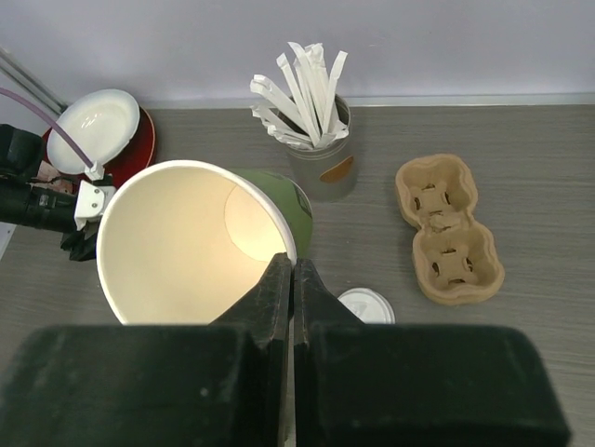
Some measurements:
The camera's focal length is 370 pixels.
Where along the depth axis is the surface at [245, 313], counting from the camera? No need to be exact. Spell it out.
Eighty-seven millimetres.
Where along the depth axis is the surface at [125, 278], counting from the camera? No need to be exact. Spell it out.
One hundred sixty-one millimetres.
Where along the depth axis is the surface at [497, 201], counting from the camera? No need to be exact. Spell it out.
Five hundred fifty-five millimetres.
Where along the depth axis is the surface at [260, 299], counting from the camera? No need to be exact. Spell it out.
Ninety-six millimetres.
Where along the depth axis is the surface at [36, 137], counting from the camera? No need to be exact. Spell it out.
Four hundred seventy-nine millimetres.
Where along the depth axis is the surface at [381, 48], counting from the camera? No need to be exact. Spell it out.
Five hundred ninety-eight millimetres.
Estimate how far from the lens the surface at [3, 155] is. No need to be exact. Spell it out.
Four hundred thirty-seven millimetres.
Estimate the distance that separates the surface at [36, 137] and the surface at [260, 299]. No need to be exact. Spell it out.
Five hundred twenty-eight millimetres.
